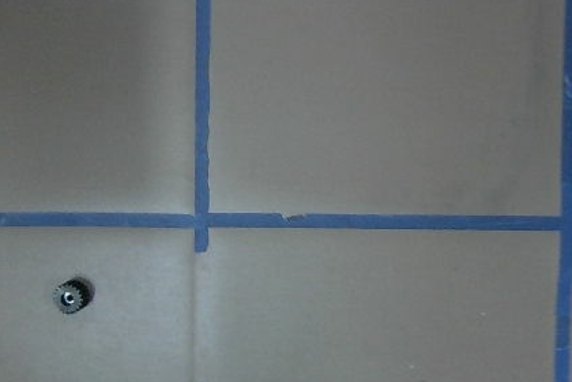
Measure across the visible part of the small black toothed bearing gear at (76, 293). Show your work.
Actual size ≈ 2.7 cm
Opposite edges: (55, 304), (92, 286)
Size in pixels = √((92 − 55)² + (304 − 286)²) = 41 px
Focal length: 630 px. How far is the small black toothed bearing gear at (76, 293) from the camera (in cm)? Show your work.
Distance = focal length × actual size ÷ size in pixels = 630 × 2.7 ÷ 41 = 41.5 cm
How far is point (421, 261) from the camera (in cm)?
42.4
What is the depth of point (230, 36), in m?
0.420
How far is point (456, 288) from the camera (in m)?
0.424
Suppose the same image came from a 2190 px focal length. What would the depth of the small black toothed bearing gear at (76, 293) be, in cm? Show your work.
Distance = focal length × actual size ÷ size in pixels = 2190 × 2.7 ÷ 41 = 144.2 cm
